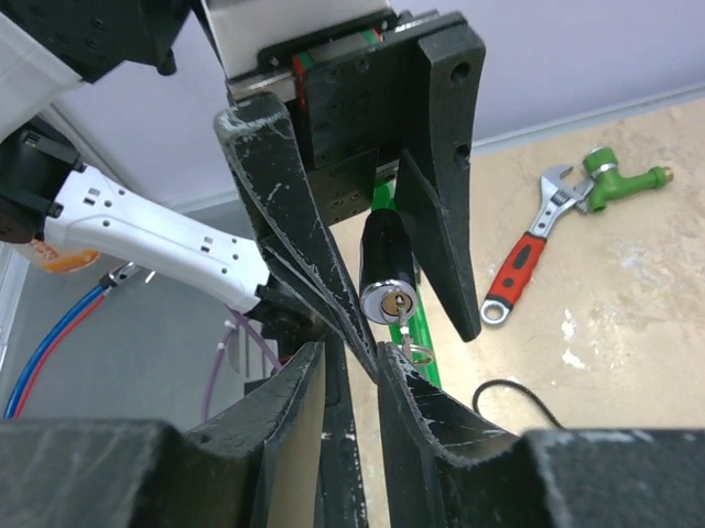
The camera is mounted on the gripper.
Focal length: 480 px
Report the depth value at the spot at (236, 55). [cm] It's 14.9 cm away.
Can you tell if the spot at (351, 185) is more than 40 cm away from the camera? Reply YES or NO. NO
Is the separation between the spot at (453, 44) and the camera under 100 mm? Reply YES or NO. NO
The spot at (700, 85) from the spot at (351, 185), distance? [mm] I'd say 740 mm.
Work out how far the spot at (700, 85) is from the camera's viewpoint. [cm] It's 69.4 cm away.
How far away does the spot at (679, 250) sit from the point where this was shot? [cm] 55.3 cm, roughly.
